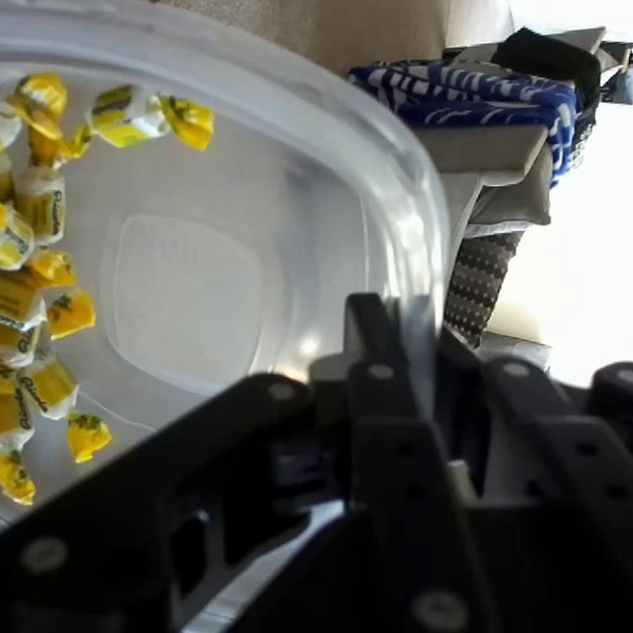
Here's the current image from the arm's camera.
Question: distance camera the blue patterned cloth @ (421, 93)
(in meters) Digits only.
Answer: 2.75

